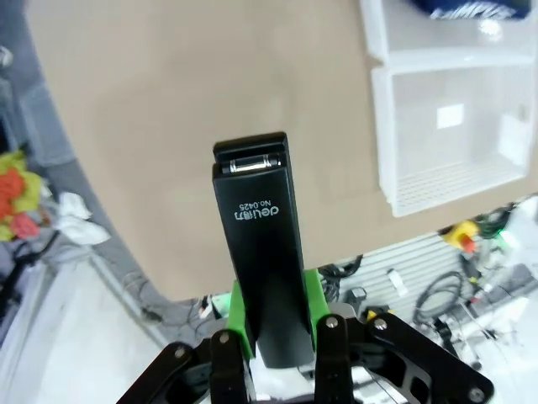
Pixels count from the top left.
Q: How wide do my fingers need to spread to hold the black stapler?
A: 0.027 m
Q: Find the distance between the black stapler and the camera.
A: 0.114 m
